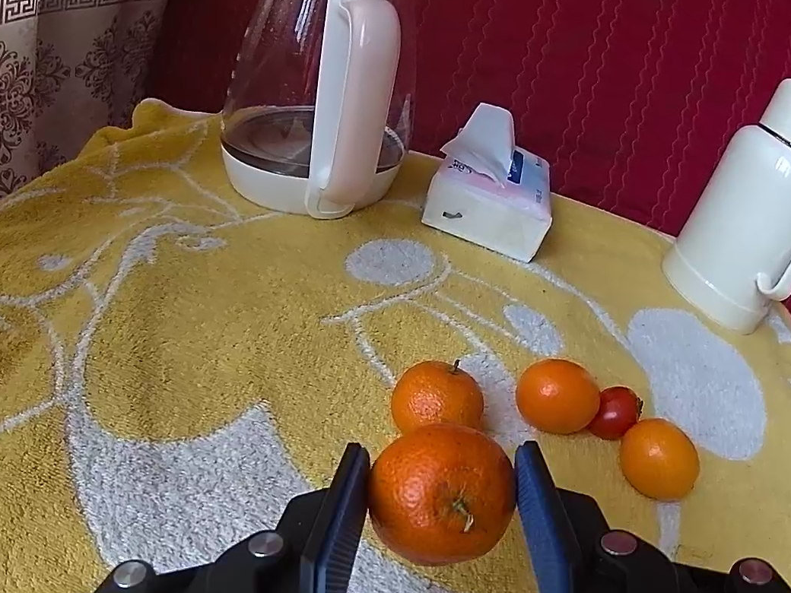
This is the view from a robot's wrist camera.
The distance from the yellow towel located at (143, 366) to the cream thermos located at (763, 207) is 0.46 m.
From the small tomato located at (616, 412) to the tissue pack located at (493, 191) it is 0.18 m.
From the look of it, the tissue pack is 0.33 m from the camera.
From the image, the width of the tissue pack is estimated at 0.09 m.
